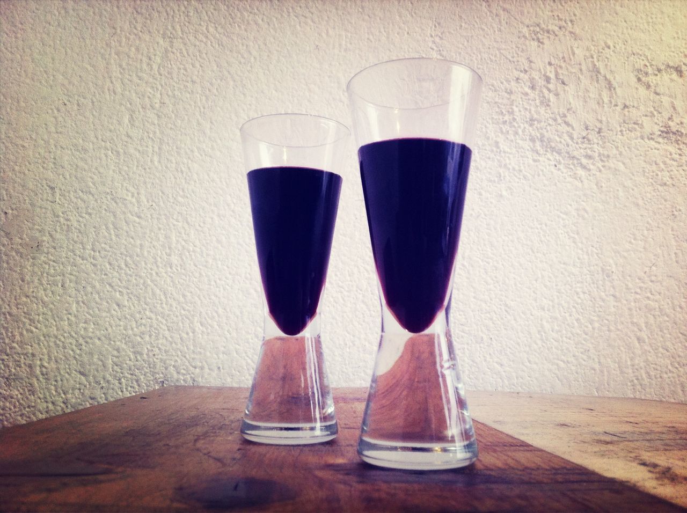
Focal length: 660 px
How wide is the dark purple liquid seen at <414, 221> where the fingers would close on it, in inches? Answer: approx. 1.4 inches
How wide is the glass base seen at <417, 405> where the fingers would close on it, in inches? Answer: approx. 1.9 inches
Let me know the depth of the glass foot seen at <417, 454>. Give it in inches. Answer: approx. 9.2 inches
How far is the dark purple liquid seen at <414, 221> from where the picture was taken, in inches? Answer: approx. 10.0 inches
